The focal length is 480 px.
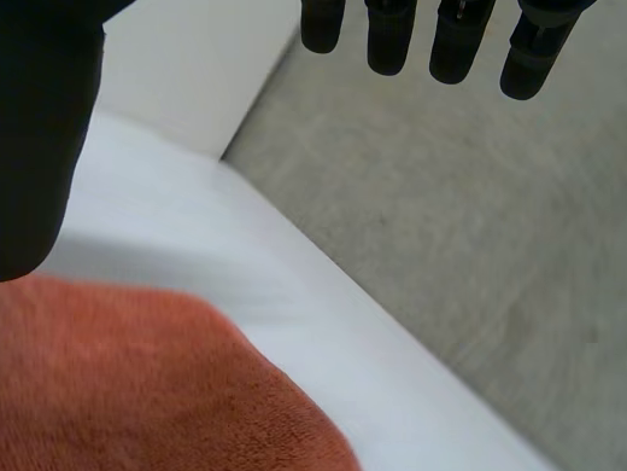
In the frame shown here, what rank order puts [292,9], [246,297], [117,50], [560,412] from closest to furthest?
1. [246,297]
2. [560,412]
3. [117,50]
4. [292,9]

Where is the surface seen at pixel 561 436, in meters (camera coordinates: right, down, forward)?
(0.292, 0.237, 0.561)

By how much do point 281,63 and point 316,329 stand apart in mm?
576

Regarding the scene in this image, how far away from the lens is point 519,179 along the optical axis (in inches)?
24.72

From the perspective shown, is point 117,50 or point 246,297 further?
point 117,50

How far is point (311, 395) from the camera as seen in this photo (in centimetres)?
38.1

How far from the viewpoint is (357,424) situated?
1.255 ft

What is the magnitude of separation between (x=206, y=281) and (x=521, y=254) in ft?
1.326

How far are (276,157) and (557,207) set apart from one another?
471mm

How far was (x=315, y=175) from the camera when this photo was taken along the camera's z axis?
31.99 inches

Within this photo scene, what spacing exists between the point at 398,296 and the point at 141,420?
50.9 centimetres

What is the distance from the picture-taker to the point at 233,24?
790 millimetres

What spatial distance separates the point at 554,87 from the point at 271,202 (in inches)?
18.58

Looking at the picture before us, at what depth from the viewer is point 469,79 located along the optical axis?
68.2 centimetres

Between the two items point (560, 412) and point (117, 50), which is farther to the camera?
point (117, 50)

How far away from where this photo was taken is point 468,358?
2.074 feet

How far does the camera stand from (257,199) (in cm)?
83.0

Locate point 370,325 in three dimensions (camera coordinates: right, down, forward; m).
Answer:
(0.073, 0.116, 0.612)

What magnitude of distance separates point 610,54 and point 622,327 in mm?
328

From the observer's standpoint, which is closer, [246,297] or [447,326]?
[246,297]

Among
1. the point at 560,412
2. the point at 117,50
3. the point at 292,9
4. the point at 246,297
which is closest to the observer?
the point at 246,297

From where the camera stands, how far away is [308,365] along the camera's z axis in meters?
0.420

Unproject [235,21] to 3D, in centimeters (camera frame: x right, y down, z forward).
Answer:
(-13.0, -35.7, 79.0)
